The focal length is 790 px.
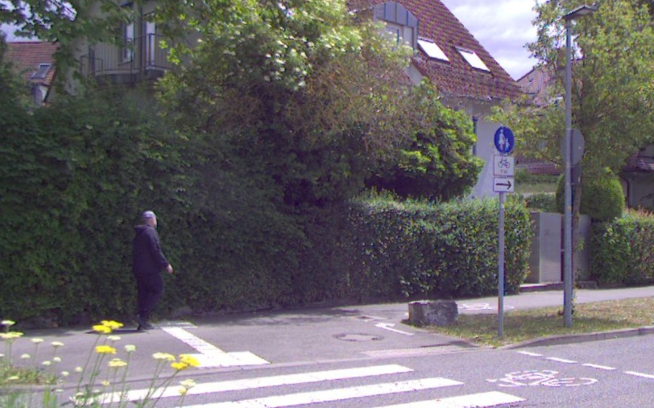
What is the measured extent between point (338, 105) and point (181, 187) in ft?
10.5

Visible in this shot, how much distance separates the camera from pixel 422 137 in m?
19.0

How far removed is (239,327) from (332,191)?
5461 millimetres

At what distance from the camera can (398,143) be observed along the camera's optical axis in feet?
61.2

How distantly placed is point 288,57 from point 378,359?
6503 millimetres

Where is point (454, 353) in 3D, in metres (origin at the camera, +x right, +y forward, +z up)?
(1.61, 9.84, -1.82)

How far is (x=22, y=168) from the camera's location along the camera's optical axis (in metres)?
11.6

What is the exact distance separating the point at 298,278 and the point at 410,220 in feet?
11.4

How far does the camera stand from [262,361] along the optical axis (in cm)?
921

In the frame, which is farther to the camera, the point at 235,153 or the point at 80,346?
the point at 235,153

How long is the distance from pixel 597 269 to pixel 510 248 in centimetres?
517

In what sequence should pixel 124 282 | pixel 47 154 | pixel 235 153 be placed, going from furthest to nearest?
pixel 235 153
pixel 124 282
pixel 47 154

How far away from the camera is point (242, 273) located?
48.5 feet

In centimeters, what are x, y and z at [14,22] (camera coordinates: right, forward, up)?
(-446, 1184, 251)

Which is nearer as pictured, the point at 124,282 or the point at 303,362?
the point at 303,362

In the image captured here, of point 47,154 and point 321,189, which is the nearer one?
point 47,154

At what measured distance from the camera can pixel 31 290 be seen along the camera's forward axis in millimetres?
12095

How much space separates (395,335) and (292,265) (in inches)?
173

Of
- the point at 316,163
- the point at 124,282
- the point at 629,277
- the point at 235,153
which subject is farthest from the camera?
the point at 629,277

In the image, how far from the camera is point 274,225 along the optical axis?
48.9 ft

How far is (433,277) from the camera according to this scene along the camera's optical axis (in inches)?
721

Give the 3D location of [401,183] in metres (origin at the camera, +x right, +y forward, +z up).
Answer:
(1.94, 20.34, 0.52)

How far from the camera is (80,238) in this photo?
1255 centimetres
